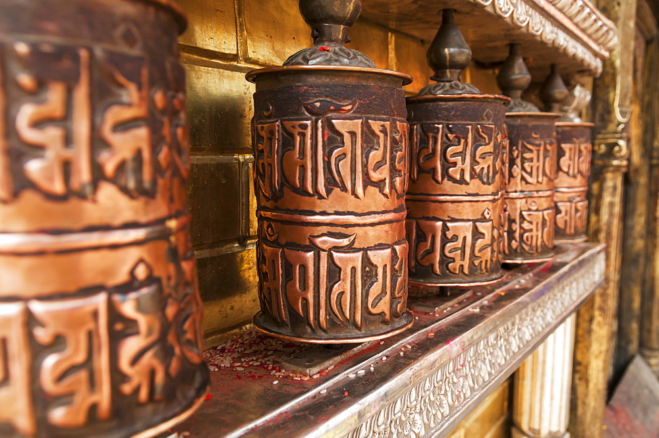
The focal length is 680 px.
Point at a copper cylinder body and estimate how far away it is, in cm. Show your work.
Pixel: (331, 202)
Edges: (327, 68), (333, 342)
Size in pixels = √((333 − 327)² + (342 − 68)²) = 274 px
Physical size ≈ 24.0 cm
Distance = focal length × physical size ÷ size in pixels = 680 × 24.0 ÷ 274 = 59.6 cm
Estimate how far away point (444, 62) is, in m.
0.786
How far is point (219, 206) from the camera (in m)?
0.704
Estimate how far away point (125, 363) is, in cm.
41.3
